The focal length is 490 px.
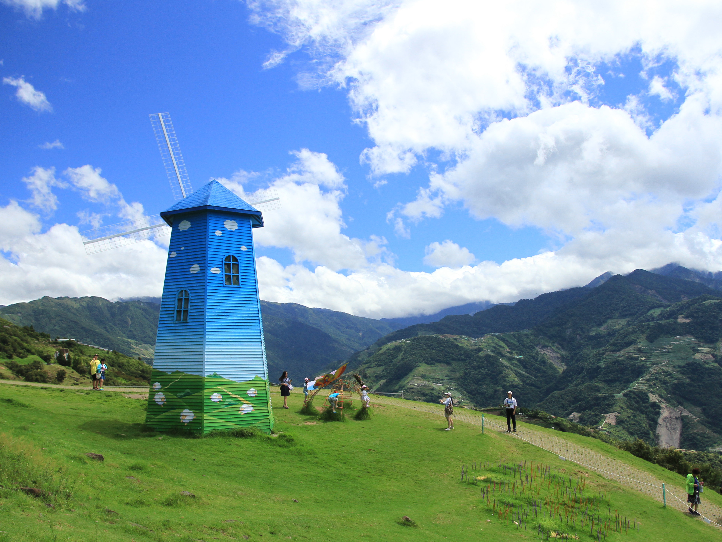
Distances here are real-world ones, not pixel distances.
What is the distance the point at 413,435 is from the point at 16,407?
1547 cm

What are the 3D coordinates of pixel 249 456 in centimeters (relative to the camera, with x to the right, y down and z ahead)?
(-390, 661, 1780)

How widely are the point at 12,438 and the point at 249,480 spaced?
635cm

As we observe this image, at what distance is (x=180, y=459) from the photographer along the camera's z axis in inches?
656

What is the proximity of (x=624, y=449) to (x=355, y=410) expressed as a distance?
15.4 m

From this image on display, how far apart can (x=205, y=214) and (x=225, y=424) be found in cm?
900

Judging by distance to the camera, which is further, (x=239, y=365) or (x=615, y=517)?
(x=239, y=365)

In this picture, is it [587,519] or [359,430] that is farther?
[359,430]

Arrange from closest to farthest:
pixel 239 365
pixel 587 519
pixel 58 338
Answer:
pixel 587 519 → pixel 239 365 → pixel 58 338

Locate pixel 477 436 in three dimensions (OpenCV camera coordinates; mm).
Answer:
(5572, 7899, 22834)

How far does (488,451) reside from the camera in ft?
68.1

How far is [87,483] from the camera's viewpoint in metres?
11.0

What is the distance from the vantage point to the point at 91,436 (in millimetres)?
17341

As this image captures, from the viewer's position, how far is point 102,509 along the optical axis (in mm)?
9717

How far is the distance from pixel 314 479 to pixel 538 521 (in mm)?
7174

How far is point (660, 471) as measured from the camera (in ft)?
71.8

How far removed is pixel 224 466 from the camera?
16.4 metres

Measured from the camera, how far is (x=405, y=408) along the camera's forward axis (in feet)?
100

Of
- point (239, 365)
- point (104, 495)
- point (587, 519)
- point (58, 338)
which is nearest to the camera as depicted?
point (104, 495)

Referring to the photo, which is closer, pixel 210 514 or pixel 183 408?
pixel 210 514

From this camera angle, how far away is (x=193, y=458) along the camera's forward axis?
16.9 metres

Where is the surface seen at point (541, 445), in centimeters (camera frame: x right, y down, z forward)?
(869, 841, 2277)

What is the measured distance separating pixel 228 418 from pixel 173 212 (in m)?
9.29
